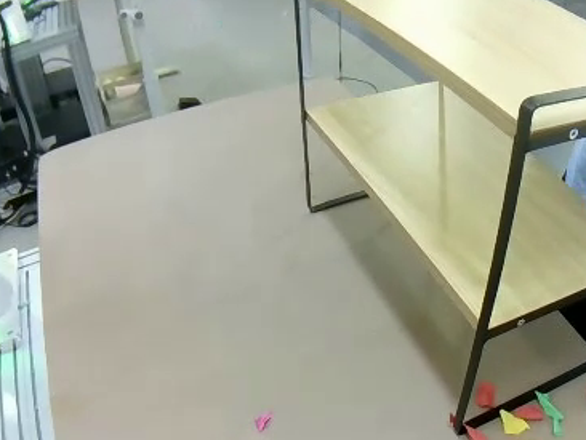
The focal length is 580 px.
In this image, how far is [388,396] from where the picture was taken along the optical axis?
1.851 ft

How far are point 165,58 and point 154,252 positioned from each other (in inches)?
109.08

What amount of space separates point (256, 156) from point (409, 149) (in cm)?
41.1

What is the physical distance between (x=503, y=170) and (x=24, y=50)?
1.863m

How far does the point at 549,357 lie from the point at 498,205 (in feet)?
0.589

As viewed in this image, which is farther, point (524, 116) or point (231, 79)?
point (231, 79)

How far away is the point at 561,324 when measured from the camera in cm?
58.5

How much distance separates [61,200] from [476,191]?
0.749m

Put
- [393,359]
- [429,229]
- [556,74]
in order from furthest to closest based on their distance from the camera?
1. [393,359]
2. [429,229]
3. [556,74]

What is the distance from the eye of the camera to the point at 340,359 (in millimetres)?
615

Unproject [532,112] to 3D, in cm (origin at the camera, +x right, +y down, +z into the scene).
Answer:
(13.2, -6.3, 30.5)

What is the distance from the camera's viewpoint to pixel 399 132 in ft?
2.114

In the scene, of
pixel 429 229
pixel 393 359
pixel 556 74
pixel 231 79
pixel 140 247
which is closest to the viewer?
pixel 556 74

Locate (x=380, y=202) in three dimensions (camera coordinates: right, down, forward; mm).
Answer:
(82, -18, 551)

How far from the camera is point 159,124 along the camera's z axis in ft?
3.761

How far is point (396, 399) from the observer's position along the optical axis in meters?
0.560

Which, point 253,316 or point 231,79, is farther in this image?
point 231,79

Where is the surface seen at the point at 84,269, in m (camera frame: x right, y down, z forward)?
(-0.312, 0.067, 0.832)

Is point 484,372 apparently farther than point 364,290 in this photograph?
No

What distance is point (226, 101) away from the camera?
117.0 cm

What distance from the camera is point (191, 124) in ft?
3.677

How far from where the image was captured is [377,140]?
2.092 feet

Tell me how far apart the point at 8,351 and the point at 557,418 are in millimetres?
777
